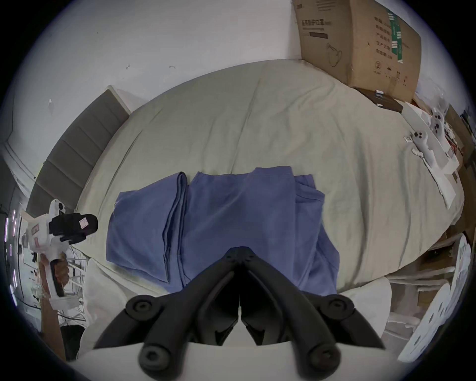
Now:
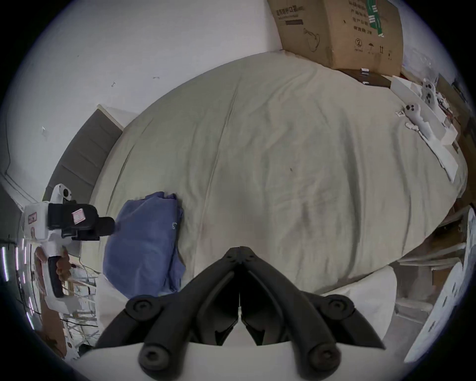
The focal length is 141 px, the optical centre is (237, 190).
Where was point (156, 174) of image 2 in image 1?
[166, 163]
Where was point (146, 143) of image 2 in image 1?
[156, 131]
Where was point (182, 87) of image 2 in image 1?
[197, 81]
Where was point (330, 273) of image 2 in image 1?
[338, 277]
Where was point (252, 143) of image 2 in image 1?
[272, 146]
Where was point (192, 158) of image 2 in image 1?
[207, 153]
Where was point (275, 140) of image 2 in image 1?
[294, 147]
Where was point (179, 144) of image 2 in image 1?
[194, 137]
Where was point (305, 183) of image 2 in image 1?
[321, 192]
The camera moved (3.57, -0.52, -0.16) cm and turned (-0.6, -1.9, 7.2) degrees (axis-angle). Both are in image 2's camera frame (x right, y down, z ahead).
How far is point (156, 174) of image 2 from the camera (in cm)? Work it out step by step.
In image 1: (166, 163)
Lens distortion: too large to triangulate
Depth by eye ≈ 32.7 cm
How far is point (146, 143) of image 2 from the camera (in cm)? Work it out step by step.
In image 1: (156, 131)
Lens distortion: too large to triangulate
Depth by eye ≈ 45.3 cm
